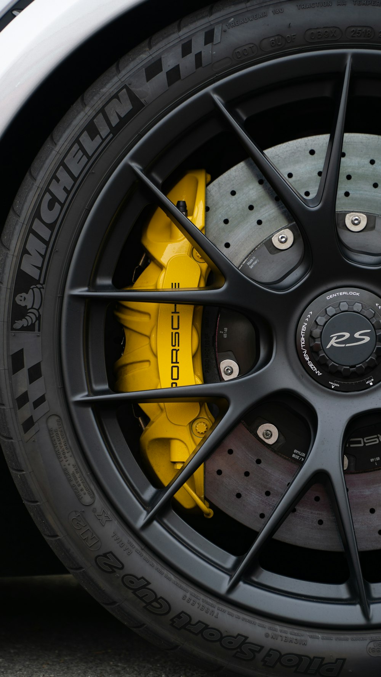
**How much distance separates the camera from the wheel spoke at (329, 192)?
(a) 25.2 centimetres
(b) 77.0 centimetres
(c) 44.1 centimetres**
(b)

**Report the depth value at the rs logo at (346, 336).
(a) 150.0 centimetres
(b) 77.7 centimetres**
(b)

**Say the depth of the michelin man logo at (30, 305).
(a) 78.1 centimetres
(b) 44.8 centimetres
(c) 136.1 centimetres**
(a)

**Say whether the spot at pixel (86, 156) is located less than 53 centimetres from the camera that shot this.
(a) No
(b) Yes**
(a)

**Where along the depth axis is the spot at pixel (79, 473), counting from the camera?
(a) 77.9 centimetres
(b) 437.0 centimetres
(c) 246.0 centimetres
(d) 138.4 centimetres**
(a)

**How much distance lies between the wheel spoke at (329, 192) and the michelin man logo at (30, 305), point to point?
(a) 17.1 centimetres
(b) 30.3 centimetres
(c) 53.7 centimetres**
(b)

